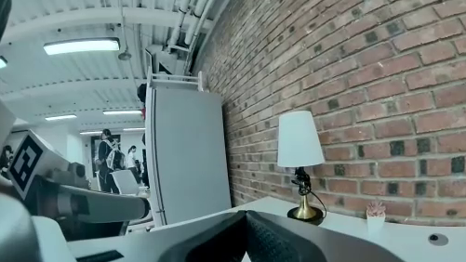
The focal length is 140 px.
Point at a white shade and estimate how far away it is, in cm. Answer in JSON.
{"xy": [300, 149], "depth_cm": 40.9}
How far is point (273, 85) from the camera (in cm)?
68.9
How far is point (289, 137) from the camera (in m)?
0.432
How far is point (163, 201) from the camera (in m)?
0.790
